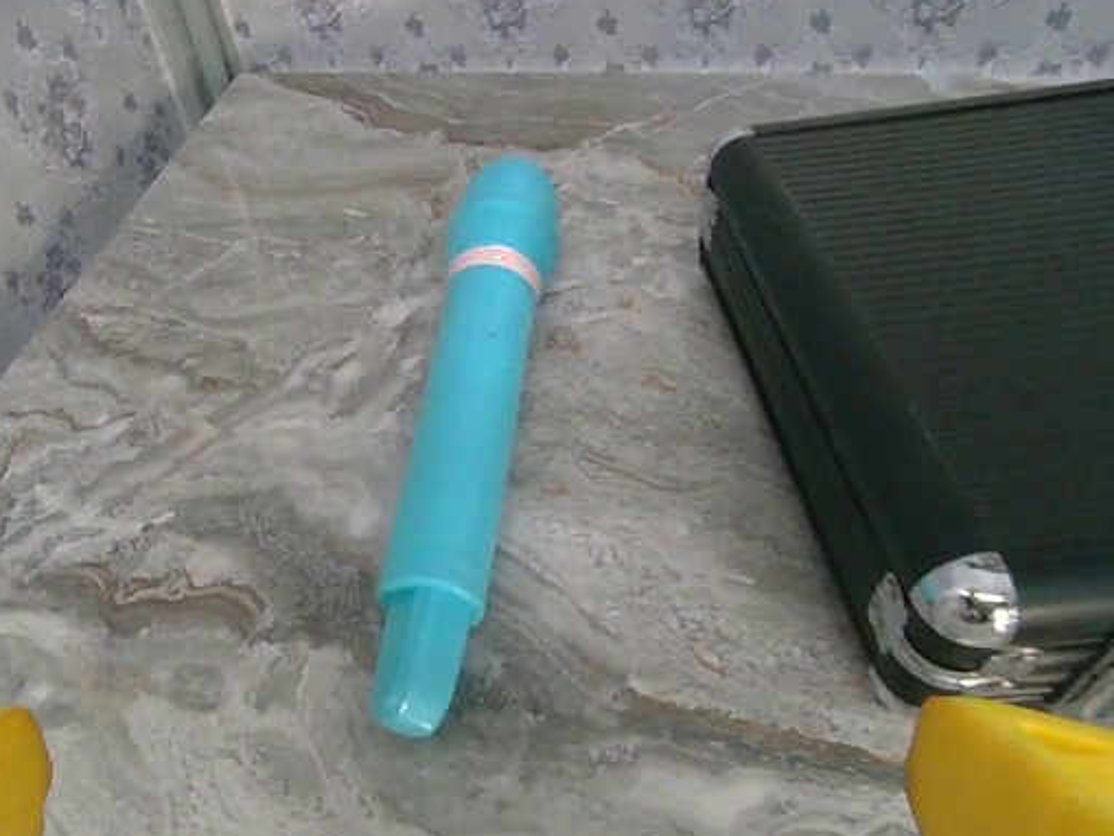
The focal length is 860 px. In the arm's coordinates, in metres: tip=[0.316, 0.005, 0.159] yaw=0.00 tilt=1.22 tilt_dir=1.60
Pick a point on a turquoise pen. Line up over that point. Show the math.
Turquoise pen: pixel (460, 440)
Spot straight below the gripper: below the picture
Offset right in the picture ≈ -0.011 m
Offset up in the picture ≈ 0.148 m
Picture right, in the arm's axes = (cos(yaw), sin(yaw)) = (cos(0.00), sin(0.00)) = (1.000, 0.000)
Picture up, in the arm's axes = (-sin(yaw), cos(yaw)) = (0.000, 1.000)
Move = offset right × picture right + offset up × picture up = -0.011 × (1.000, 0.000) + 0.148 × (0.000, 1.000) = (-0.011, 0.148) m
Target = tip + move = (0.316, 0.005) + (-0.011, 0.148) = (0.305, 0.153) m
Length of the move = √((-0.011)² + 0.148²) = 0.148 m
Lined up already (within 0.02 m)? 0.148 ≥ 0.02, so no
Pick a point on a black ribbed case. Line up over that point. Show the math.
Black ribbed case: pixel (964, 342)
Spot straight below the gripper: below the picture
Offset right in the picture ≈ 0.129 m
Offset up in the picture ≈ 0.139 m
Picture right, in the arm's axes = (cos(yaw), sin(yaw)) = (cos(0.00), sin(0.00)) = (1.000, 0.000)
Picture up, in the arm's axes = (-sin(yaw), cos(yaw)) = (0.000, 1.000)
Move = offset right × picture right + offset up × picture up = 0.129 × (1.000, 0.000) + 0.139 × (0.000, 1.000) = (0.129, 0.139) m
Target = tip + move = (0.316, 0.005) + (0.129, 0.139) = (0.445, 0.144) m
Length of the move = √(0.129² + 0.139²) = 0.190 m
Lined up already (within 0.02 m)? 0.190 ≥ 0.02, so no
